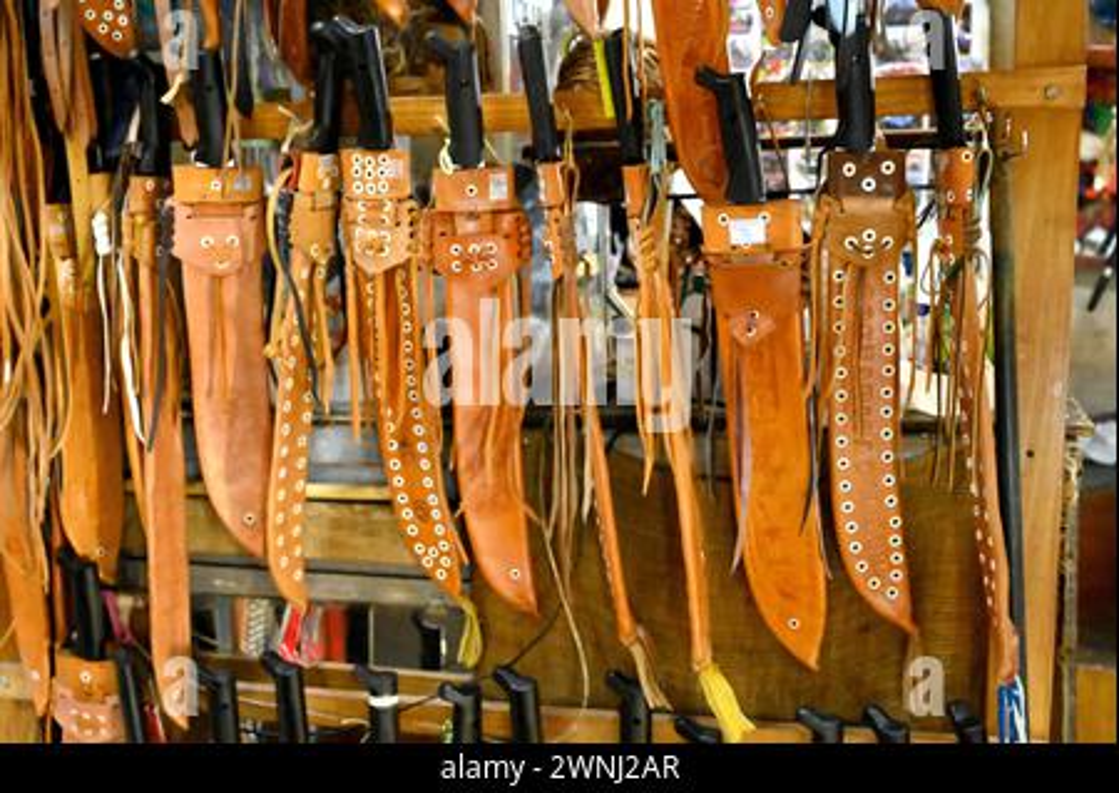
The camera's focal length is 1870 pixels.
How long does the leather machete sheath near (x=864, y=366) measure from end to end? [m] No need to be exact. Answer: 0.4 meters
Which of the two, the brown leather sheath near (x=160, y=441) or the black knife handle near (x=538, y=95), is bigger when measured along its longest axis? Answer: The brown leather sheath
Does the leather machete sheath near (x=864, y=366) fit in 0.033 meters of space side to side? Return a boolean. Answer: False
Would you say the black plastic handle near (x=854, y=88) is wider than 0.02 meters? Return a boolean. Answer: True
